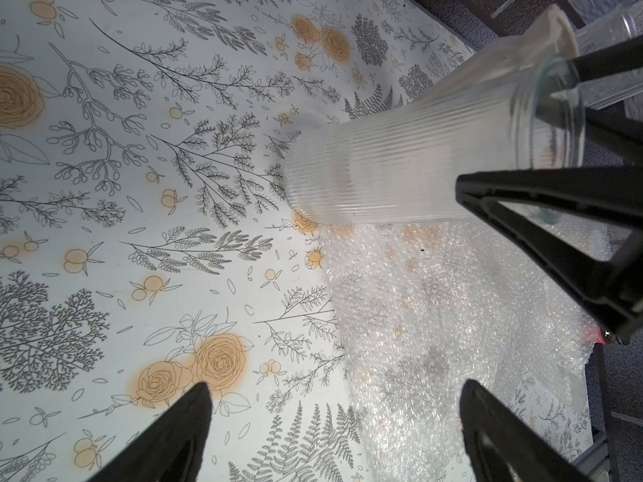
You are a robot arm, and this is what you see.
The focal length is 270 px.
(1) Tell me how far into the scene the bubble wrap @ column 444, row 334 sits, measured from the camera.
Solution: 358 millimeters
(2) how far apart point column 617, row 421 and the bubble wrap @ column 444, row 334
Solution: 593 millimeters
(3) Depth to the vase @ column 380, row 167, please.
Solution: 185 millimeters
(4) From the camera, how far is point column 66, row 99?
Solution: 194 millimeters
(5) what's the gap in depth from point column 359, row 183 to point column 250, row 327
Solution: 36 millimeters
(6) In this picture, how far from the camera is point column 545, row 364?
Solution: 474 millimeters
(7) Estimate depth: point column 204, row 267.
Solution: 226 millimeters
